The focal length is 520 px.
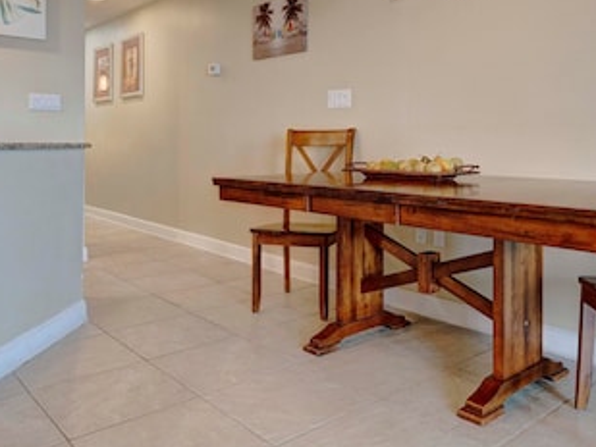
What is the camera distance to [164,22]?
469 centimetres

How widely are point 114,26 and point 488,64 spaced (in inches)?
177

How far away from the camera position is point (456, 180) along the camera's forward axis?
2.11 metres

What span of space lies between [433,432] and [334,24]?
237 centimetres

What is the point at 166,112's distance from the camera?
4750mm

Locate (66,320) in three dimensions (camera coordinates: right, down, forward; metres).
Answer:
(-1.10, 0.44, 2.61)

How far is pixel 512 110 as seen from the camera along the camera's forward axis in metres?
2.36

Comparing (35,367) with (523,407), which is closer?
(523,407)

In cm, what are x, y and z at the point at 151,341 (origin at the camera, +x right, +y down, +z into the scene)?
(-67, 52, 253)

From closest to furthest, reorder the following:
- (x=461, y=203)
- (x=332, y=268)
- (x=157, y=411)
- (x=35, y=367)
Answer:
(x=461, y=203)
(x=157, y=411)
(x=35, y=367)
(x=332, y=268)

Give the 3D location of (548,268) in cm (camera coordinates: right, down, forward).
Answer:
(114, 19, 238)

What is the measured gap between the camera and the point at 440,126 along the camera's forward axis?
2.66m

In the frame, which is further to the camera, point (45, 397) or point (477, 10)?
point (477, 10)

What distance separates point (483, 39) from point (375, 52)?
696 mm

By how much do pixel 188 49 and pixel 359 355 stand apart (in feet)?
10.5

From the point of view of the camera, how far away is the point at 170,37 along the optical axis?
15.2 feet

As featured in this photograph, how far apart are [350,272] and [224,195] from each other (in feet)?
2.25

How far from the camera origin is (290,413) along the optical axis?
6.20 ft

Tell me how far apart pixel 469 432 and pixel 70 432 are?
127 cm

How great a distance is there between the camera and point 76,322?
2.70 meters

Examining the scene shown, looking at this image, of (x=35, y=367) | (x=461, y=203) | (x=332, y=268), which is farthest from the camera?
(x=332, y=268)

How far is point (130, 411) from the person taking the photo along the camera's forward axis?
1.91m

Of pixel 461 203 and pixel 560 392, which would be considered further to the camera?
pixel 560 392
